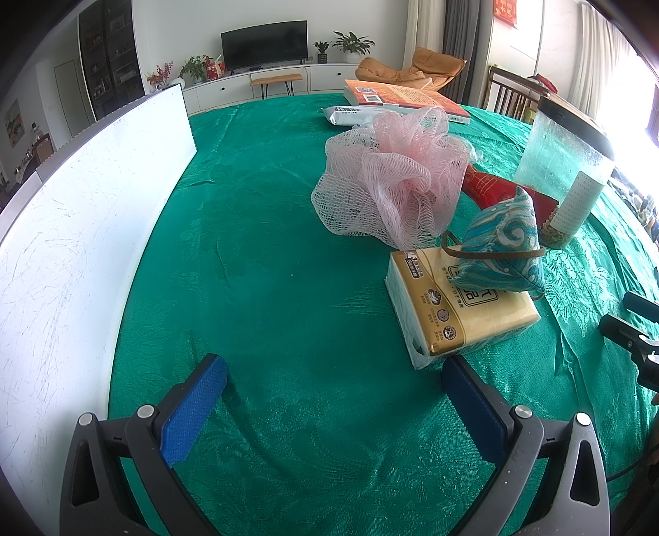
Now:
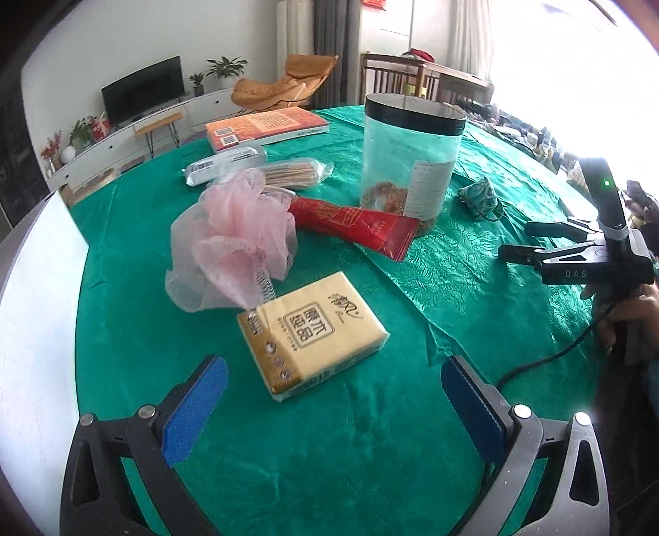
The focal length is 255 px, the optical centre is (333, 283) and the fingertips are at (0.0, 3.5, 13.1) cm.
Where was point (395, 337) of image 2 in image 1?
[533, 334]
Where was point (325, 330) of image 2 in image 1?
[490, 294]
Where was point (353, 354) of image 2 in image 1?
[510, 329]
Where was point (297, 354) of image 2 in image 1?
[462, 312]
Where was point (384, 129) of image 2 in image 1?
[554, 130]
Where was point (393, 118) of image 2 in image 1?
[567, 121]
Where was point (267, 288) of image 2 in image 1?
[426, 236]
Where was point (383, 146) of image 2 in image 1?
[548, 147]
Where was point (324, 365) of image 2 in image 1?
[486, 333]
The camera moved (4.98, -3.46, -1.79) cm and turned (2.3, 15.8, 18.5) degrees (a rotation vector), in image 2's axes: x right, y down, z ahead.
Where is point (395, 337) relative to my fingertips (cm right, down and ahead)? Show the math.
Match in image 1: (533, 334)
Lens distortion: too large to triangulate
Estimated depth ≈ 16.6 cm
Right of the camera ≈ 4.2 cm
Down from the camera ≈ 3.6 cm
From the fingertips = (right, down, depth) - fingertips = (4.2, 3.6, 16.6) - (0.0, 3.5, 13.1) = (4.2, 0.1, 3.5) cm
Between the fingers? no
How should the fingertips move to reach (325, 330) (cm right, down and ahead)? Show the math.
Match in image 1: (490, 294)
Lens distortion: too large to triangulate
Estimated depth ≈ 14.1 cm
Right of the camera = (x - centre x) × depth / focal length = (325 - 333) × 14.1 / 255 = -0.4 cm
Down from the camera = (y - centre y) × depth / focal length = (330 - 283) × 14.1 / 255 = 2.6 cm
From the fingertips = (right, down, depth) - fingertips = (-0.4, 2.6, 14.1) - (0.0, 3.5, 13.1) = (-0.4, -0.9, 1.0) cm
Between the fingers? maybe
